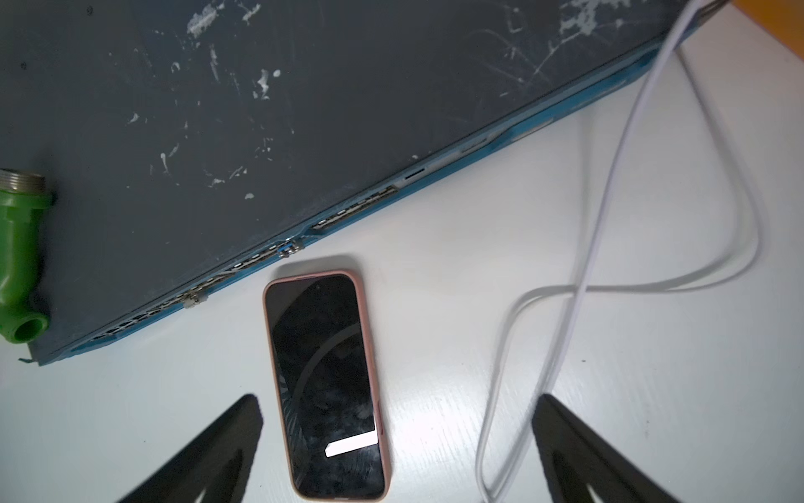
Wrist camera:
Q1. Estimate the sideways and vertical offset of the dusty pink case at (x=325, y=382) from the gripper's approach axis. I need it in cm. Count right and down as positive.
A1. (-5.0, 8.1)

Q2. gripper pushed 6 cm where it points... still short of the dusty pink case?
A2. yes

